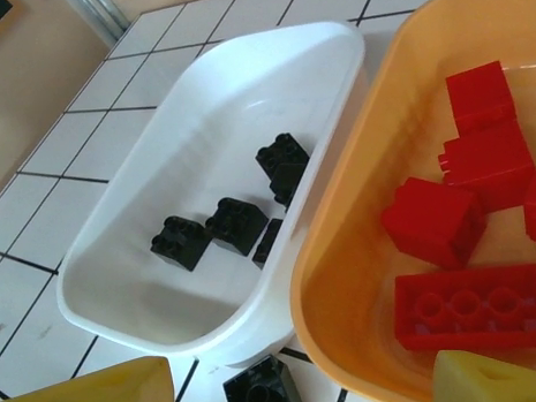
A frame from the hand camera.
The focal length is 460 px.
(1) how much to move the arm left or right and up or down so it lines up with the shallow orange plastic tray at x=383, y=126
Give it in inches.
Solution: 2.0 in to the right, 0.0 in up
(2) If the gripper moves 20 in in the direction it points, is it still short of the shallow orange plastic tray at x=383, y=126, or not? (Y/N)
Solution: N
